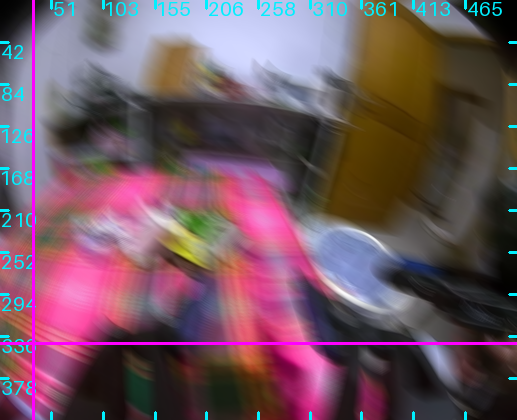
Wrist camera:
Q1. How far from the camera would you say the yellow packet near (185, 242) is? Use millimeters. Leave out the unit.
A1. 233

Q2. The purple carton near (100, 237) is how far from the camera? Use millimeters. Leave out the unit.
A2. 202

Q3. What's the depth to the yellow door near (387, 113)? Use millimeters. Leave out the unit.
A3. 923

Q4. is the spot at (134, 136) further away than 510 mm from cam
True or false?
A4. True.

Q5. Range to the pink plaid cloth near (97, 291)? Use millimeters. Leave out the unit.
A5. 172

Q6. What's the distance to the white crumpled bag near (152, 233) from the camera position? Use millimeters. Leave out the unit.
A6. 194

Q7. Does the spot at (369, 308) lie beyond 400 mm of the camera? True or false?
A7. False.

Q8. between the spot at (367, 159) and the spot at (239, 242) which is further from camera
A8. spot at (367, 159)

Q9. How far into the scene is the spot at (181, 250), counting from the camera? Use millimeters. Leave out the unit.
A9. 225

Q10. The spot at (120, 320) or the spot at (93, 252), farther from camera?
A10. spot at (93, 252)

